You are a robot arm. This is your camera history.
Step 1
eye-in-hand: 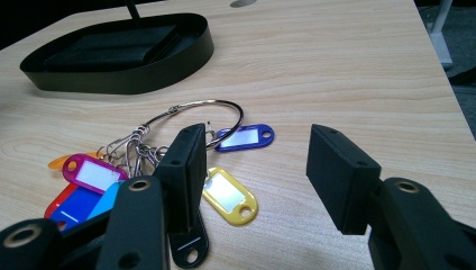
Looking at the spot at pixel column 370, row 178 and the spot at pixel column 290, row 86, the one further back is the spot at pixel column 290, row 86.
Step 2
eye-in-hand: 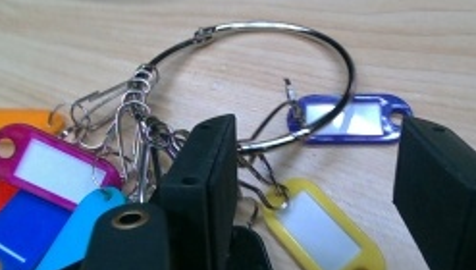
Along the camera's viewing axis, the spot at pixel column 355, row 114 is 16 centimetres out.
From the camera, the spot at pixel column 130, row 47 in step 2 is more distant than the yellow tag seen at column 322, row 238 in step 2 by 7 centimetres.
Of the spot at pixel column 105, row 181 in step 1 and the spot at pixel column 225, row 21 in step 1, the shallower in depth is the spot at pixel column 105, row 181 in step 1.
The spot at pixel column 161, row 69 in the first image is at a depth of 25 centimetres.
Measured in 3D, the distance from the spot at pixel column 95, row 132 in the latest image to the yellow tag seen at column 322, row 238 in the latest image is 10 centimetres.
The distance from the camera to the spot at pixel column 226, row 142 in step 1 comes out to 18 centimetres.
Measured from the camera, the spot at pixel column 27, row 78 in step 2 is 20 centimetres away.
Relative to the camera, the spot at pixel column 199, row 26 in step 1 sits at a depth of 34 centimetres.
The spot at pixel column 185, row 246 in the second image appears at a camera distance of 8 centimetres.
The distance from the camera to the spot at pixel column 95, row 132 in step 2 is 18 centimetres.
